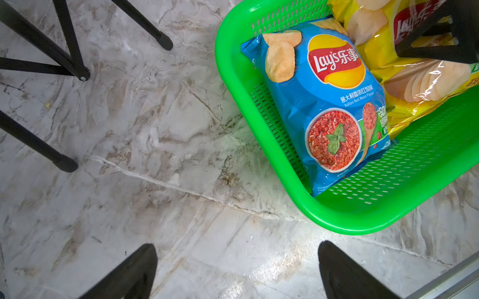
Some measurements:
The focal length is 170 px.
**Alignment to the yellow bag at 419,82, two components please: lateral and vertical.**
Needs 22.0 centimetres right and 7.0 centimetres up to point at the yellow bag at 419,82.

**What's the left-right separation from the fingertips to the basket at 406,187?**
Just about 16.8 centimetres right.

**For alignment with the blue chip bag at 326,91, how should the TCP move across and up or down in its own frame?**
The alignment correction needed for the blue chip bag at 326,91 in the gripper's frame is 10.2 centimetres right and 6.2 centimetres up.

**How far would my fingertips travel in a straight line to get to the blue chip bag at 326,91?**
Roughly 18.1 centimetres.

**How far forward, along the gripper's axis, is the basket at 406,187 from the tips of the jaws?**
Estimated 7.1 centimetres.

